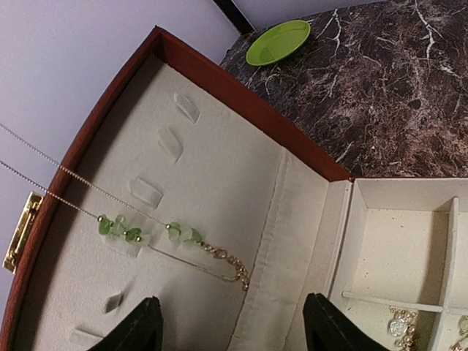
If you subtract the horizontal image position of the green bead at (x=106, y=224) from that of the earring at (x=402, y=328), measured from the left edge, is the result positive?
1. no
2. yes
2
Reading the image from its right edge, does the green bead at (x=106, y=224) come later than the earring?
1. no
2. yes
2
